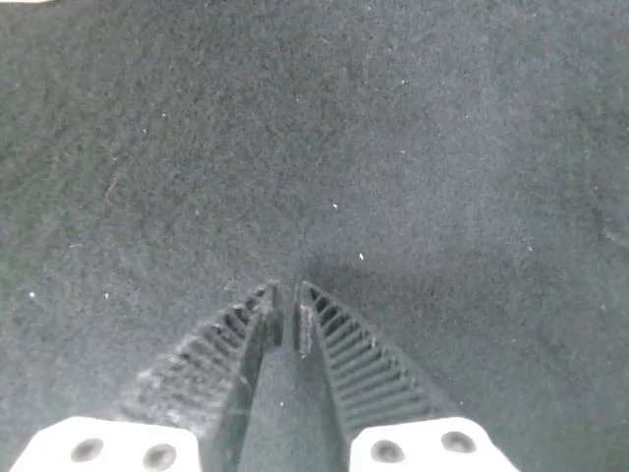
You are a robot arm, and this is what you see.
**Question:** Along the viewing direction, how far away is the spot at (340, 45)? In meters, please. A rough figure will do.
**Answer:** Its depth is about 0.14 meters.

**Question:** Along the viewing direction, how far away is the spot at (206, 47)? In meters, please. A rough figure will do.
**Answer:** It's roughly 0.14 meters from the lens.

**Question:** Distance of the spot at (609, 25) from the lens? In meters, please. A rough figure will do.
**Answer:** That's 0.14 meters.

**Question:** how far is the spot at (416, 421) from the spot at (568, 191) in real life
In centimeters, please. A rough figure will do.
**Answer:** Around 10 centimeters, point to point.

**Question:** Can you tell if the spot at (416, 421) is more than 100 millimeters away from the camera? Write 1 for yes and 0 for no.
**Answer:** 0

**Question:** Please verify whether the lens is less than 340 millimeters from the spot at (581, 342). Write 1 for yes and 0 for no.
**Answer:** 1

